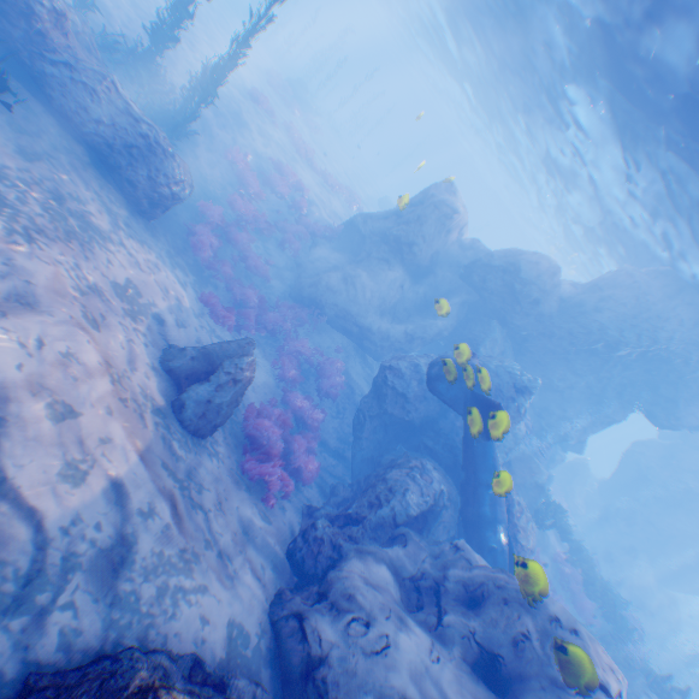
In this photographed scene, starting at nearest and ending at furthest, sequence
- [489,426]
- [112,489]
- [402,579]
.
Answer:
[112,489] < [489,426] < [402,579]

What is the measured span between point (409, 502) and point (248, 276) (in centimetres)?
1171

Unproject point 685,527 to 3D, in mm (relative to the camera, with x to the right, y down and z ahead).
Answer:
(23428, 12386, 26213)

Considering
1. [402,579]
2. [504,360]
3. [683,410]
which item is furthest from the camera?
[683,410]

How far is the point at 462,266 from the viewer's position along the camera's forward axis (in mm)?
20235

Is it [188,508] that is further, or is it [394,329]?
[394,329]

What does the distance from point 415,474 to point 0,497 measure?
8714 mm

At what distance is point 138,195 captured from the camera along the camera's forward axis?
38.1ft

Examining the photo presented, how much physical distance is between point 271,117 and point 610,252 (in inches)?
978

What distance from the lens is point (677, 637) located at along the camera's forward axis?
32.5 m

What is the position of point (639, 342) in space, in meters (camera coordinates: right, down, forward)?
(13.91, -0.36, 18.01)

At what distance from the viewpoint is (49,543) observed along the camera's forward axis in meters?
4.42

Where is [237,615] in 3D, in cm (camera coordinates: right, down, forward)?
(-174, 415, 611)

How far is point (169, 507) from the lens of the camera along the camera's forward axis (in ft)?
20.1

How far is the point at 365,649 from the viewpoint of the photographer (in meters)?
6.22

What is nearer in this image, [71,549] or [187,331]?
[71,549]

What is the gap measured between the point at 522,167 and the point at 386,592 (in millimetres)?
36559

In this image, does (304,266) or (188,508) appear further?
(304,266)

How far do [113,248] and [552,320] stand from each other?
18.1m

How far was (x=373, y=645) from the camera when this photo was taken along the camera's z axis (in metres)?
6.27

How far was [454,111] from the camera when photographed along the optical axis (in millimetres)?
48463

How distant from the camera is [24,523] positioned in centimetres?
433

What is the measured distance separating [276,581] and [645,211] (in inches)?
806
